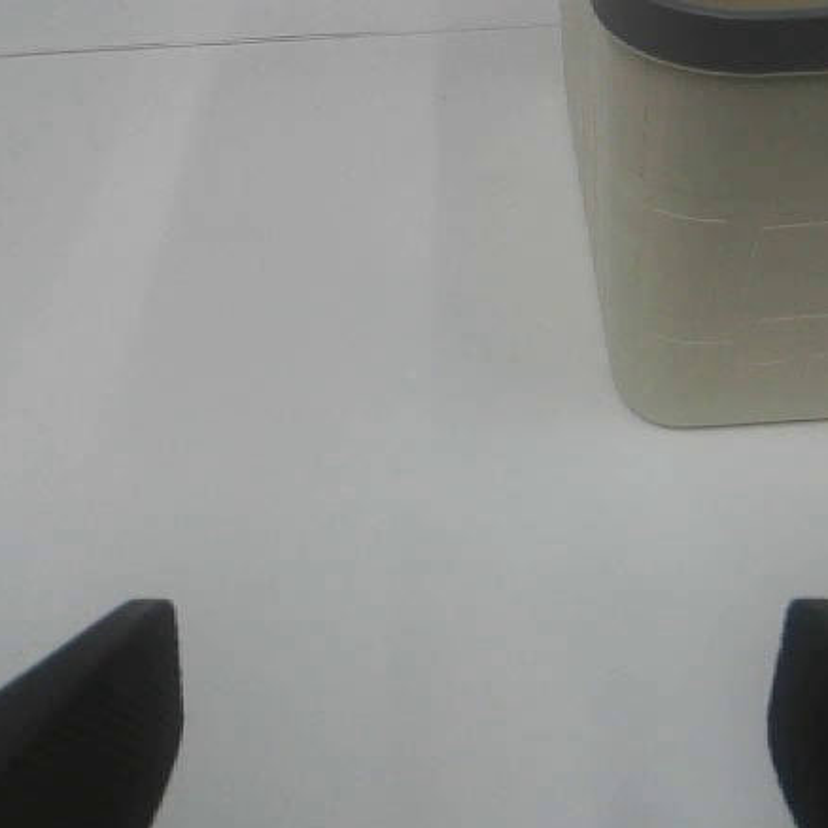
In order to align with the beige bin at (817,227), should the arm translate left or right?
Right
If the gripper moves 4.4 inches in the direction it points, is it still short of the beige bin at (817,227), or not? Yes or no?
Yes
